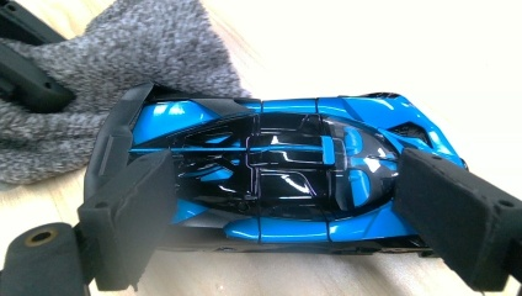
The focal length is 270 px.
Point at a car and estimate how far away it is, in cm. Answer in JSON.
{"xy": [287, 170], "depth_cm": 9.5}
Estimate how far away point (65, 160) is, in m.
0.131
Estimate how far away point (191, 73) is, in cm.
12.5
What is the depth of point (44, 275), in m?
0.047
